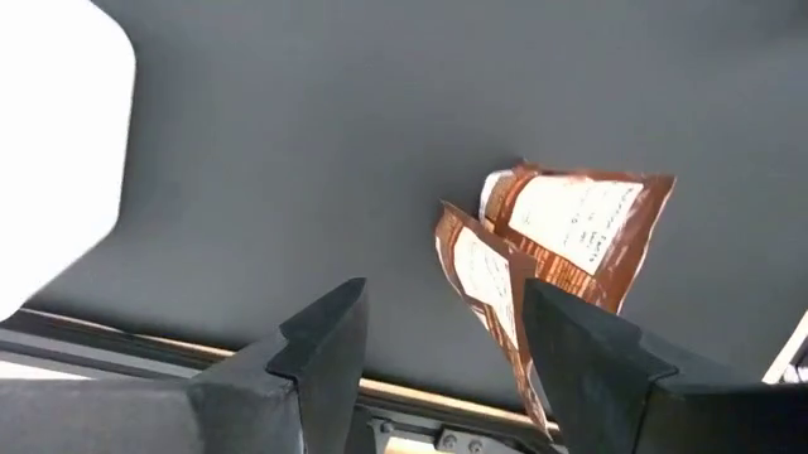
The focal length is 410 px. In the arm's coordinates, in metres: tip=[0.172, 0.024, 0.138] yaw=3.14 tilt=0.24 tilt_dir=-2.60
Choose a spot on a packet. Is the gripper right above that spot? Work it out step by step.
Packet: at (576, 216)
Spot straight below the gripper: (376, 211)
Offset right in the image ≈ 0.079 m
Offset up in the image ≈ 0.008 m
Image right, in the arm's axes = (cos(yaw), sin(yaw)) = (cos(3.14), sin(3.14)) = (-1.000, 0.002)
Image up, in the arm's axes = (-sin(yaw), cos(yaw)) = (-0.002, -1.000)
Move = offset right × image right + offset up × image up = 0.079 × (-1.000, 0.002) + 0.008 × (-0.002, -1.000) = (-0.079, -0.008) m
New position = tip + move = (0.172, 0.024) + (-0.079, -0.008) = (0.093, 0.016) m
Length of the move = √((-0.079)² + (-0.008)²) = 0.079 m
Lined up (within 0.02 m)? 0.079 ≥ 0.02, so no
